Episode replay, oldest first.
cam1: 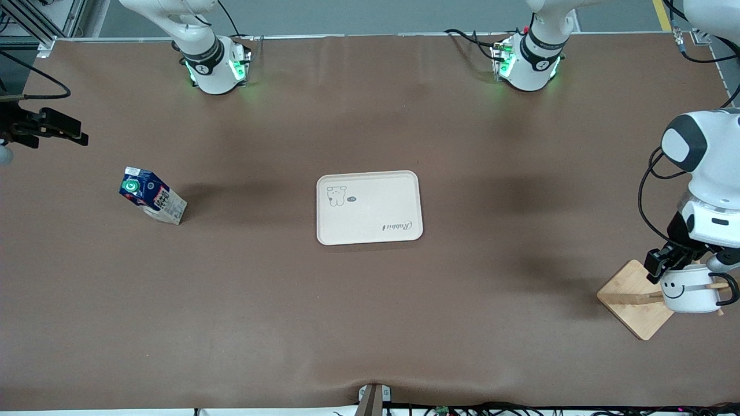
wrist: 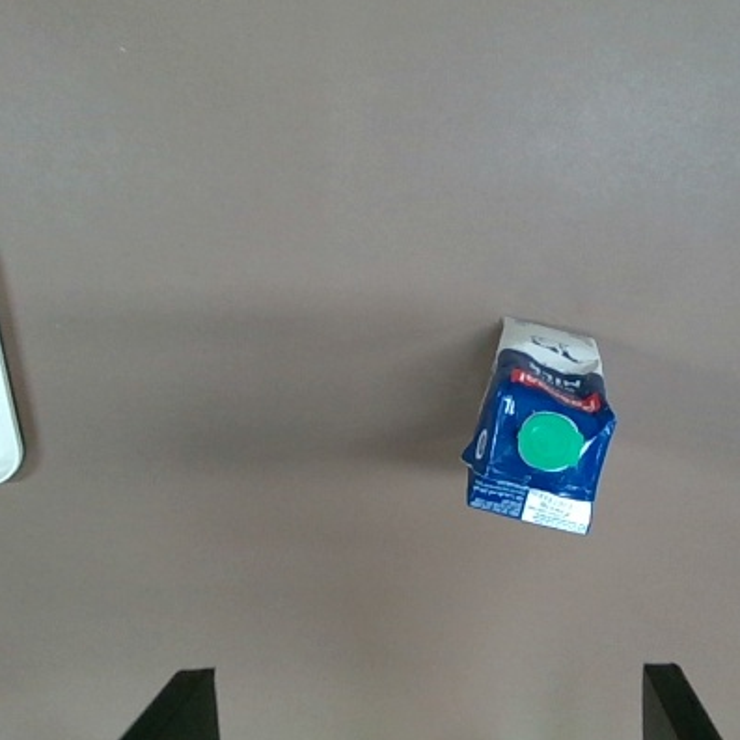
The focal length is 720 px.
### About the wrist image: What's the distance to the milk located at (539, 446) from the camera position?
394mm.

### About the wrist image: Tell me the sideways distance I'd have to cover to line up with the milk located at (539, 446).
Right: 47mm.

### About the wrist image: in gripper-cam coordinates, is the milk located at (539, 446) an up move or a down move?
Up.

